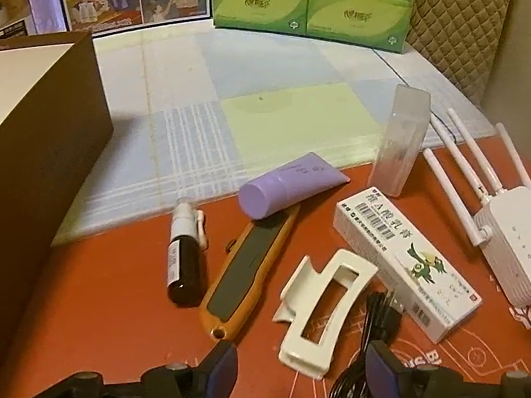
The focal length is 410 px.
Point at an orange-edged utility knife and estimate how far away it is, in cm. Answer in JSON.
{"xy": [247, 280], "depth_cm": 27.3}
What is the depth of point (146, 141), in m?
0.37
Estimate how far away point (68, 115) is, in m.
0.28
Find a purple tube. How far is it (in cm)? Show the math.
Location: (291, 186)
Edge pixels: (282, 165), (299, 202)
Size in the image = √((299 − 282)² + (202 − 165)²) = 41 px
True size ≈ 3.1 cm
Depth = focal length × true size ÷ size in the image = 410 × 3.1 ÷ 41 = 31.0 cm
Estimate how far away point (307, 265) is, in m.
0.26
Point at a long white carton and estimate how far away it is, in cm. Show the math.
Location: (407, 263)
Edge pixels: (381, 279), (426, 238)
Size in the image = √((426 − 381)² + (279 − 238)²) = 61 px
True size ≈ 4.5 cm
Depth = focal length × true size ÷ size in the image = 410 × 4.5 ÷ 61 = 30.2 cm
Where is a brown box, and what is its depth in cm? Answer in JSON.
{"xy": [9, 208], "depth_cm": 23.1}
